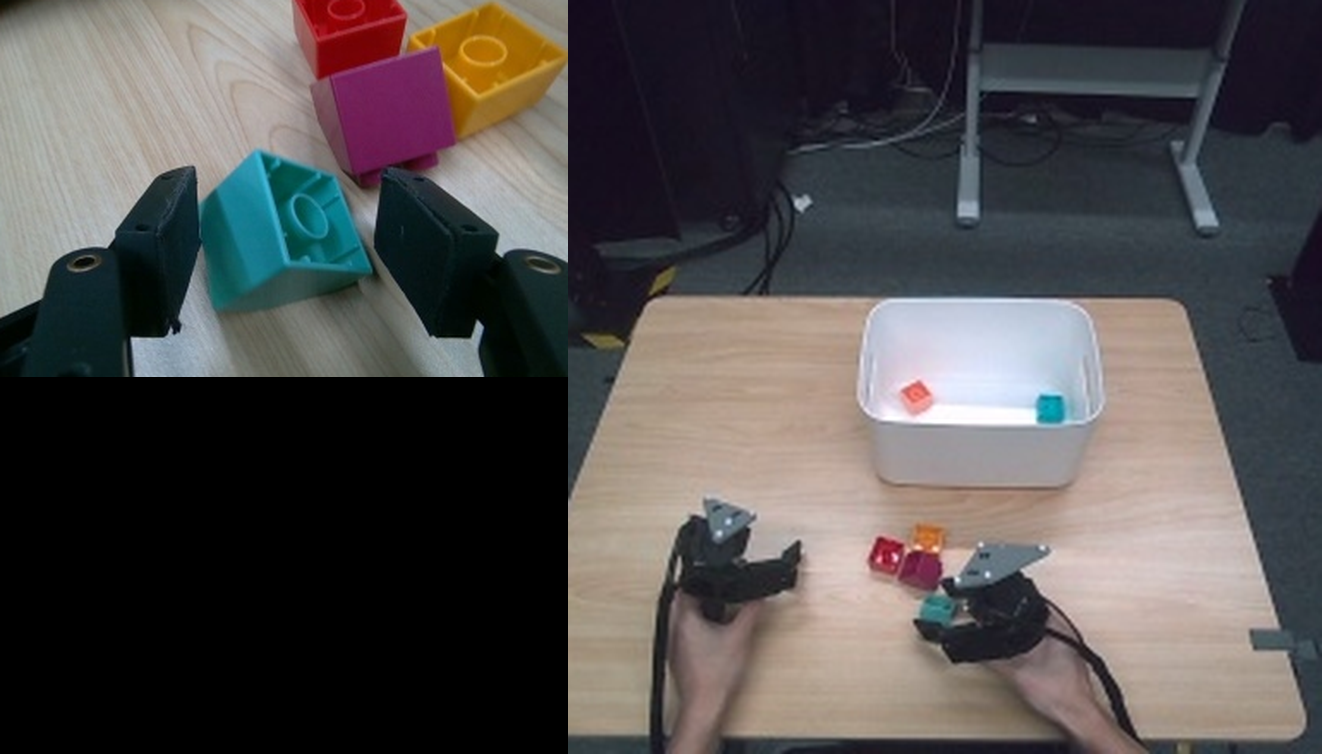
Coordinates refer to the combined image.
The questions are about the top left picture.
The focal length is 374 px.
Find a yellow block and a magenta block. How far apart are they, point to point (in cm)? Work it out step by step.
Yellow block: pixel (486, 65), depth: about 10.8 cm
Magenta block: pixel (388, 108), depth: about 10.3 cm
Difference in the image plane: about 3.3 cm
Depth difference = 10.8 - 10.3 = 0.5 cm
Total distance = sqrt(difference in the image plane^2 + depth difference^2) = sqrt(3.3^2 + 0.5^2) = 3.3 cm
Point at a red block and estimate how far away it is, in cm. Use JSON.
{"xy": [345, 22], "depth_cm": 12.9}
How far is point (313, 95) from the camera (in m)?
0.130
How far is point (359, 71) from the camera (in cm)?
10.1
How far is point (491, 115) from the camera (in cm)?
11.3
